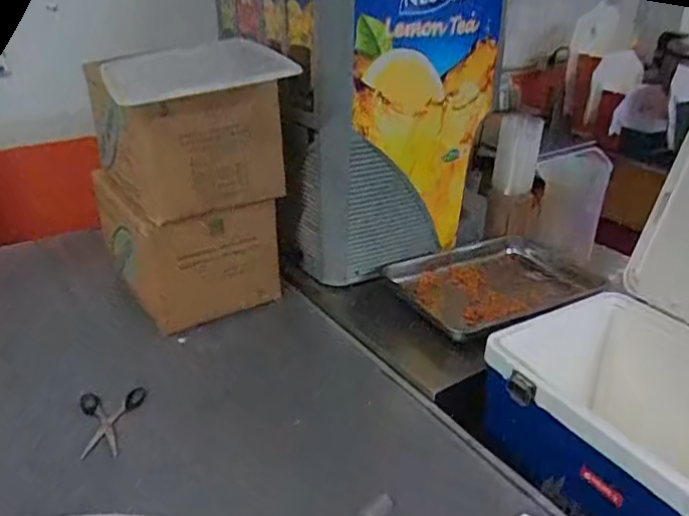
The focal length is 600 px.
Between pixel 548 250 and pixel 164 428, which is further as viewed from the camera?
pixel 548 250

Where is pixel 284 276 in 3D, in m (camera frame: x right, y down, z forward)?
(-0.121, 0.038, 1.216)

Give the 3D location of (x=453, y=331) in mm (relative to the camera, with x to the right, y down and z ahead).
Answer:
(188, 127, 1036)

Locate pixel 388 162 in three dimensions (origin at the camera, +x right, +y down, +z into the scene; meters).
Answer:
(0.082, -0.181, 1.136)

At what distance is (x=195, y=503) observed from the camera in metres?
0.830

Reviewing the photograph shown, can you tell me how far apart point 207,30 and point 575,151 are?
107.1cm

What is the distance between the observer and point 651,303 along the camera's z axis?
3.431 ft

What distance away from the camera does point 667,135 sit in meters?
2.401

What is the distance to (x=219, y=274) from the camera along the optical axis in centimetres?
111.7

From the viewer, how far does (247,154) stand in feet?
3.363

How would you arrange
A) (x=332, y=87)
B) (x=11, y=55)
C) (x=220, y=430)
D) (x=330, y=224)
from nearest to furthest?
(x=220, y=430) < (x=332, y=87) < (x=330, y=224) < (x=11, y=55)

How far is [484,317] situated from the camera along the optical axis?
45.27 inches

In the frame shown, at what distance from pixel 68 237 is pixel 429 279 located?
871mm

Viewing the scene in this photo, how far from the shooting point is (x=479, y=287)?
1.196 meters

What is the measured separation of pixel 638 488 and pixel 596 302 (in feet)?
1.251

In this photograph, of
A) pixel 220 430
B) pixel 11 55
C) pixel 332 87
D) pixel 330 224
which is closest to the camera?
pixel 220 430

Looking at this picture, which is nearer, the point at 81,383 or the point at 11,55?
the point at 81,383

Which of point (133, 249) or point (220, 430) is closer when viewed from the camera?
point (220, 430)

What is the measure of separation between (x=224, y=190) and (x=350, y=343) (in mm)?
349

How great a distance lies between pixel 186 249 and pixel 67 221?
20.38 inches

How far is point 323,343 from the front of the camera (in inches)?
41.60

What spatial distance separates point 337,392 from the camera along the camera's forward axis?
3.130 feet

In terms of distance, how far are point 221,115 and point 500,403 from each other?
0.621 metres
